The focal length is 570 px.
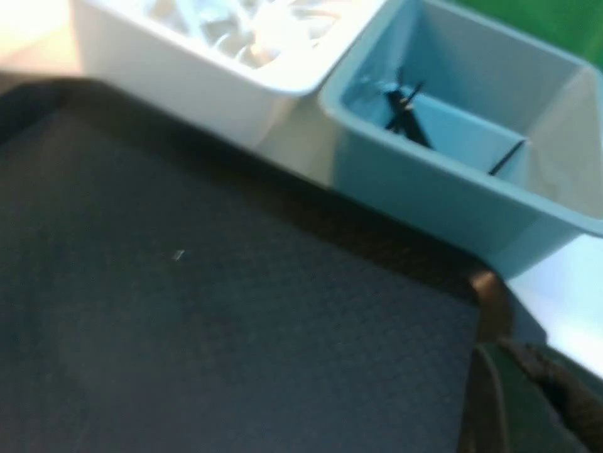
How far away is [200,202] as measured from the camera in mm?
427

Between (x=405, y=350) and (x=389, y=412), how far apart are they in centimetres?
5.0

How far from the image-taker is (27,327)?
321mm

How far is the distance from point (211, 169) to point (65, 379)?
0.673 ft

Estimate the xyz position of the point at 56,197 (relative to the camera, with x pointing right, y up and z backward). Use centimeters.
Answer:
(-16.9, 2.0, -39.6)

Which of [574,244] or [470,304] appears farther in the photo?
[574,244]

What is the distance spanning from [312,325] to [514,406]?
0.287 meters

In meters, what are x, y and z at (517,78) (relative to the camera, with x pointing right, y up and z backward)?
(0.219, 0.149, -0.580)

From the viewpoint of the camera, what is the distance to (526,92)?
58.5cm

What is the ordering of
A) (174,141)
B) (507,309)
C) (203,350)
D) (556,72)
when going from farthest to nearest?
(556,72) → (174,141) → (507,309) → (203,350)

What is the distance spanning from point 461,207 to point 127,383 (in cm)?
25.1

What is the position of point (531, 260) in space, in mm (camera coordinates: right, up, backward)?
(170, -25, -422)

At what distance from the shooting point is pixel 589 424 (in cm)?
8.1

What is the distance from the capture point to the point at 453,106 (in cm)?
62.3

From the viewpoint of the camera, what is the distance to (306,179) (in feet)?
1.507

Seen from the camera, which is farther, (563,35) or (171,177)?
(563,35)

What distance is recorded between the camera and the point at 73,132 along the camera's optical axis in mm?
448

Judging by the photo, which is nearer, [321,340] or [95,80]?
[321,340]

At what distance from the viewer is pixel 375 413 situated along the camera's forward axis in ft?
1.096

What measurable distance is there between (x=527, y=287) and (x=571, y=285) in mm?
43

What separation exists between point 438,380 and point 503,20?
1.365 feet

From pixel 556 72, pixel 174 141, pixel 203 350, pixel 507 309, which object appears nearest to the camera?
pixel 203 350

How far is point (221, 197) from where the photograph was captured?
17.17 inches
